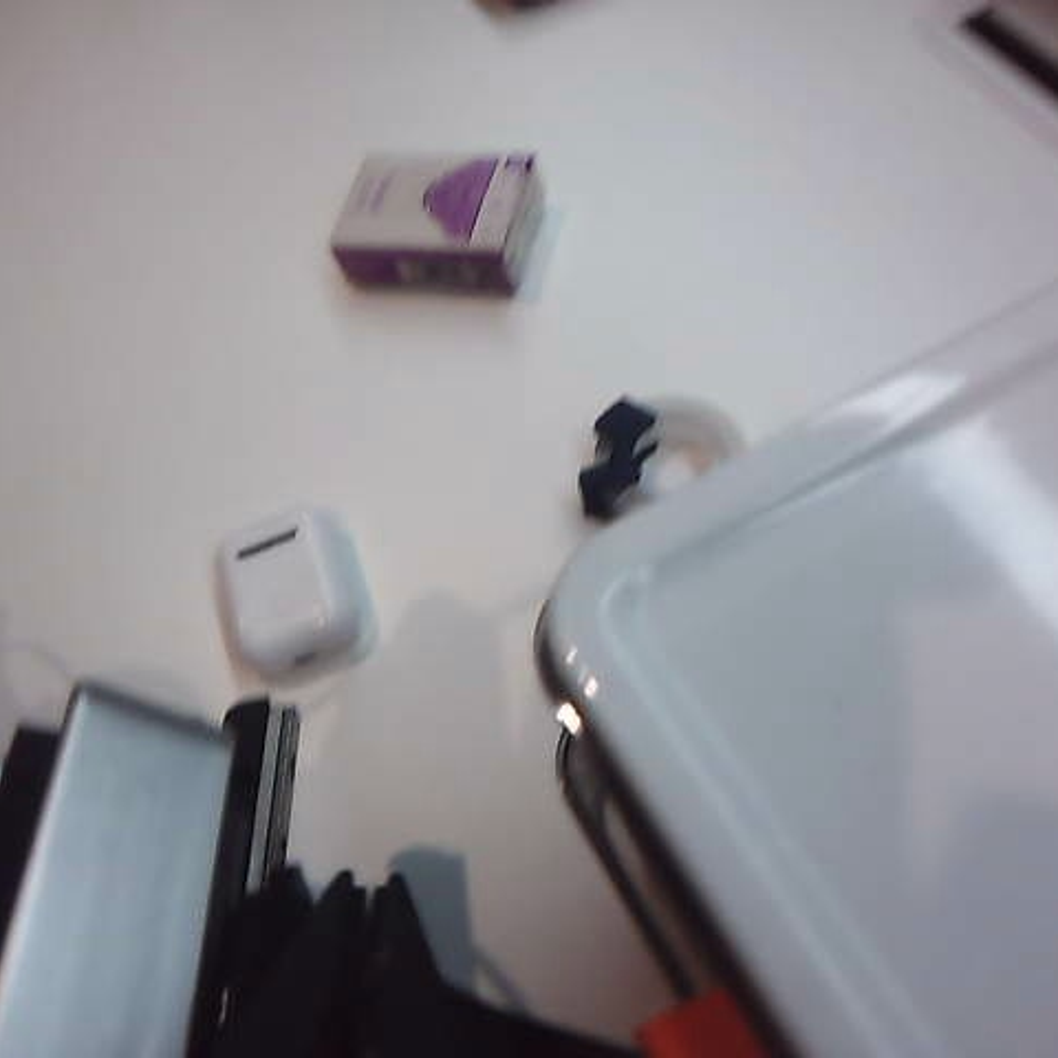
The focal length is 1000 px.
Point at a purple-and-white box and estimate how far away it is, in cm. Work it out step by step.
Location: (426, 219)
Edges: (338, 223), (536, 223)
Span in pixels = 536 - 338 = 198 px
Physical span ~ 7.9 cm
Distance from the camera = focal length * physical span / span in pixels = 1000 * 7.9 / 198 = 39.9 cm
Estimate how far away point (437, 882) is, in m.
0.29
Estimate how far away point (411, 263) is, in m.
0.40
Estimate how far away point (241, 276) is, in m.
0.44
